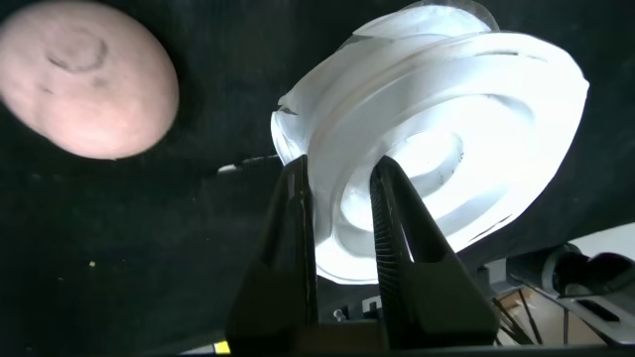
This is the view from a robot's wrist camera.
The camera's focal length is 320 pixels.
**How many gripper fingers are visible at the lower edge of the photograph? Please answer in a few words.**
Two gripper fingers

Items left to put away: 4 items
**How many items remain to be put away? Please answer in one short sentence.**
There are 4 items left to put away.

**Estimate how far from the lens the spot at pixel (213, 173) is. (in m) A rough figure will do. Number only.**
0.22

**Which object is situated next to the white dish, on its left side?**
A rounded, pinkish object is next to the white dish.

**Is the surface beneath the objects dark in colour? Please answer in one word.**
Yes

